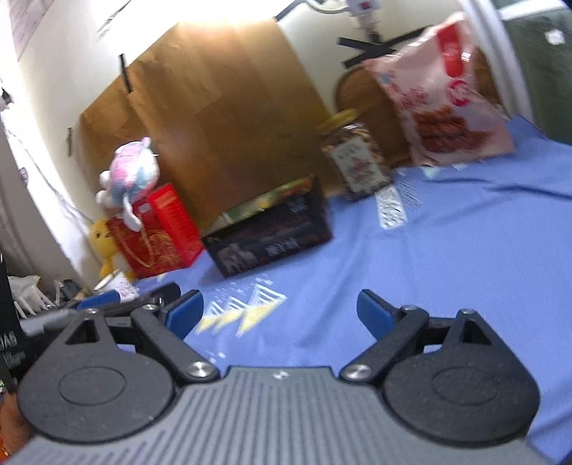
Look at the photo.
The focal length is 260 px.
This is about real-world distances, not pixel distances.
point-to-point distance point column 346, row 339–point column 256, row 314 ... 13 centimetres
3D distance between point column 301, row 205 and point column 392, row 313 ... 29 centimetres
camera-to-point column 432, row 243 distance ... 26 centimetres
nearest pick (point column 301, row 205, point column 392, row 313) ... point column 392, row 313
